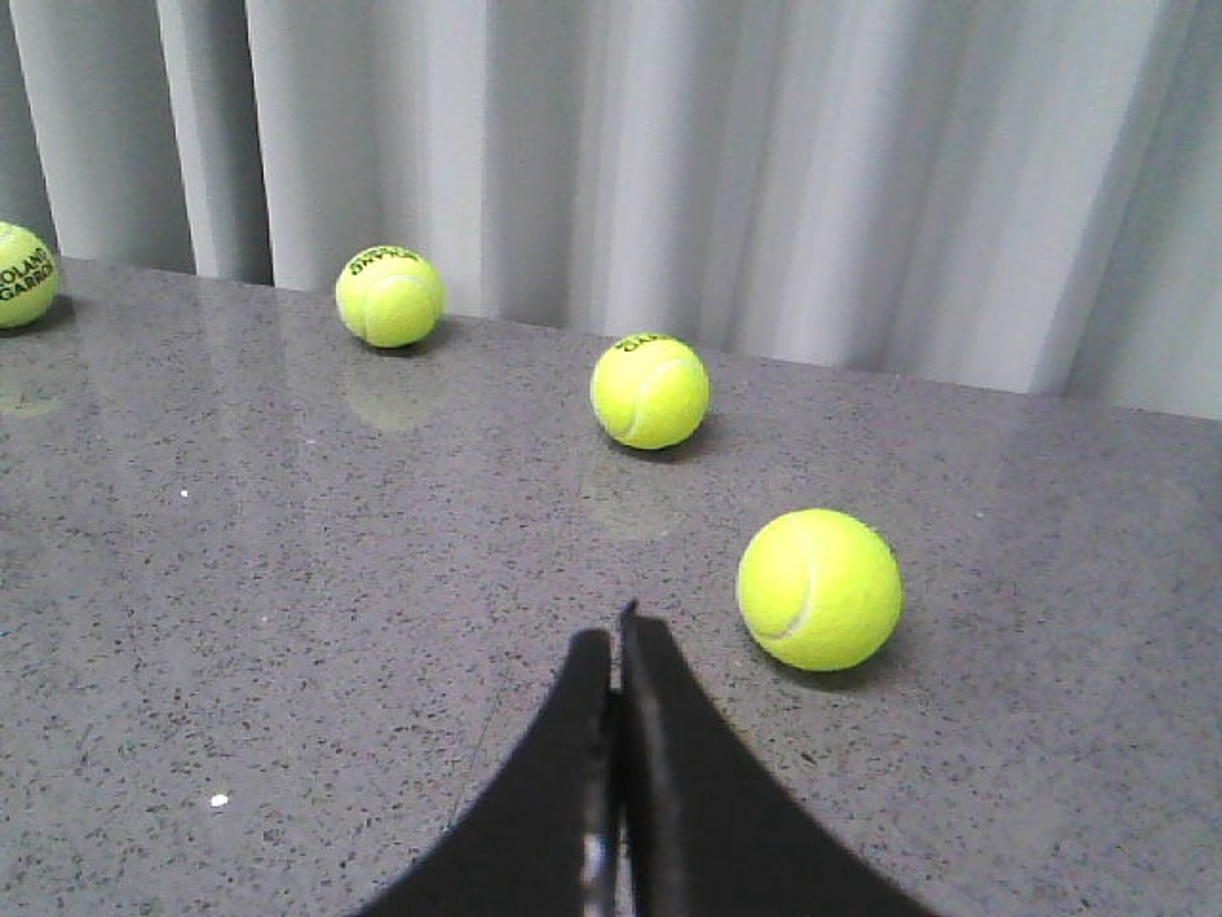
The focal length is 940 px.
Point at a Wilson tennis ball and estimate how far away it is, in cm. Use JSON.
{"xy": [388, 291], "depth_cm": 59.9}
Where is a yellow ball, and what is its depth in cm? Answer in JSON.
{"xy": [821, 587], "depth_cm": 37.0}
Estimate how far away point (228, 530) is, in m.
0.456
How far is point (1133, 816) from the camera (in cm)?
35.0
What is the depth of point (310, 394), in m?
0.577
